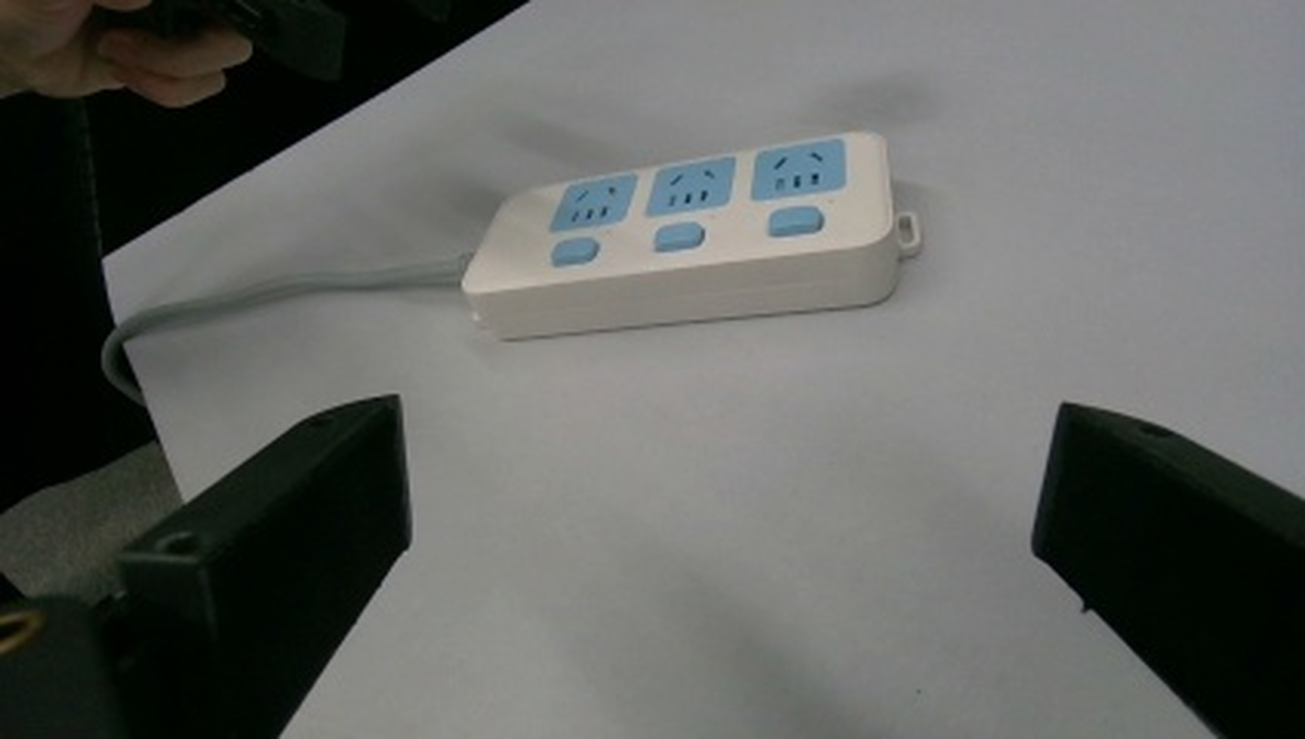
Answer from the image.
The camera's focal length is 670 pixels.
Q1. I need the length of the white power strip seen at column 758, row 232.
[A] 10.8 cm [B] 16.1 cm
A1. [B]

